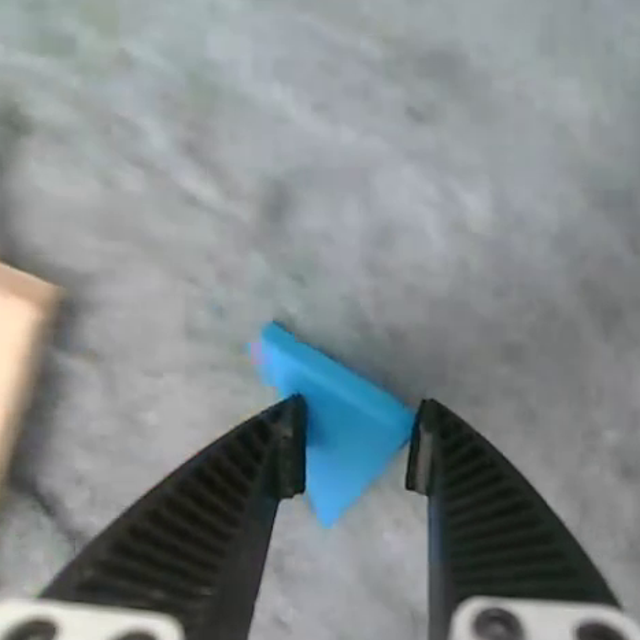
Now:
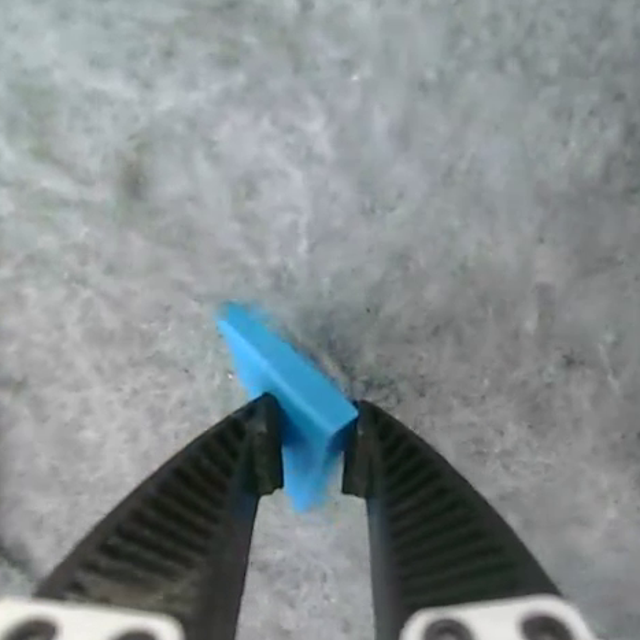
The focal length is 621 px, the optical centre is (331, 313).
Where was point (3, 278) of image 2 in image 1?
[109, 255]
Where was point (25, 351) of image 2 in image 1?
[112, 327]
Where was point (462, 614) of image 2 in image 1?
moved
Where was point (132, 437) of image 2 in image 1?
[191, 430]
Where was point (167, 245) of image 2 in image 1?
[286, 271]
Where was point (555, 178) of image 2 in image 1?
out of view
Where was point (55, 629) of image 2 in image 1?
on the gripper
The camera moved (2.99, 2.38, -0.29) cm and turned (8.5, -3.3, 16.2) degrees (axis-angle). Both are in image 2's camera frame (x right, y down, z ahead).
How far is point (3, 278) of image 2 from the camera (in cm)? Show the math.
Match in image 1: (109, 255)
Lens distortion: small
Without the rotation = (109, 255) rotated by (-8.5, 3.3, -16.2) degrees = (153, 405)
Shift in x = 153 - 3 = 150 px
Pixels from centre = 153 - 331 = -178 px
Depth = (focal length · move right - pixels from centre · move ahead) / shift = (621 · 2.99 - (-178) · (-0.29)) / 150 = (1856.79 - 51.62) / 150 = 1805.17 / 150 = 12.0 cm
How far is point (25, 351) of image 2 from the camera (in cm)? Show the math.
Match in image 1: (112, 327)
Lens distortion: small
Without the rotation = (112, 327) rotated by (-8.5, 3.3, -16.2) degrees = (172, 474)
Shift in x = 172 - 25 = 147 px
Pixels from centre = 172 - 331 = -159 px
Depth = (focal length · move right - pixels from centre · move ahead) / shift = (621 · 2.99 - (-159) · (-0.29)) / 147 = (1856.79 - 46.11) / 147 = 1810.68 / 147 = 12.3 cm
